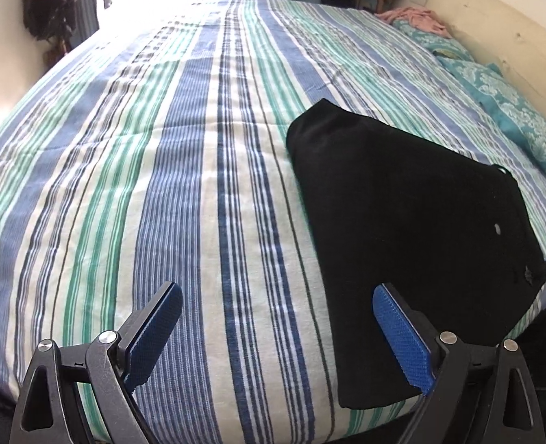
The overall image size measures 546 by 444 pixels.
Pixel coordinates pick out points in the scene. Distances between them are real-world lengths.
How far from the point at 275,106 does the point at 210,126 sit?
10.3 centimetres

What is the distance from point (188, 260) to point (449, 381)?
0.566 feet

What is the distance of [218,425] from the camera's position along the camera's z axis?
11.8cm

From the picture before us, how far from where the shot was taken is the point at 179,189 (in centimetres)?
21.6

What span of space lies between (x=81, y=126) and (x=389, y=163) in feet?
1.337

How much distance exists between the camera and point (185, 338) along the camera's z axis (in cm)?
14.6

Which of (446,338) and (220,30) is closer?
(446,338)

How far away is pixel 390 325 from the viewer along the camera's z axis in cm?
8.3

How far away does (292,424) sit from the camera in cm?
12.5

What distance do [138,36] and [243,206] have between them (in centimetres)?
72.3

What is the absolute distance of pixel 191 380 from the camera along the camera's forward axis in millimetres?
131

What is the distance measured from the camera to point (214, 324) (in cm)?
15.4

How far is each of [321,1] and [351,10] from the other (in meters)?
0.694

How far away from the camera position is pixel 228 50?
451 mm

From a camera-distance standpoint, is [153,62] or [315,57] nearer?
[153,62]

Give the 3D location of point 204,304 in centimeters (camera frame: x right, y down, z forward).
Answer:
(-4.7, 5.7, 16.1)

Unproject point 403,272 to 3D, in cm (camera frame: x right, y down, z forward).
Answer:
(9.1, 3.6, 15.7)

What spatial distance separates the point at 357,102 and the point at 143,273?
403 mm

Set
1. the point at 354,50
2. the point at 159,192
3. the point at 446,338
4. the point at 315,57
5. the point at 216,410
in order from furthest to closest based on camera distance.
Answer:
the point at 354,50 → the point at 315,57 → the point at 159,192 → the point at 216,410 → the point at 446,338

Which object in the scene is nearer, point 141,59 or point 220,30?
point 141,59

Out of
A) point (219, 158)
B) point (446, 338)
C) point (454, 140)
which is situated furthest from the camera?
point (454, 140)

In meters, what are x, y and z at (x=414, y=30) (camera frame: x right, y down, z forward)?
(0.777, -1.046, 0.915)

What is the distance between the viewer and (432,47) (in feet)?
2.533
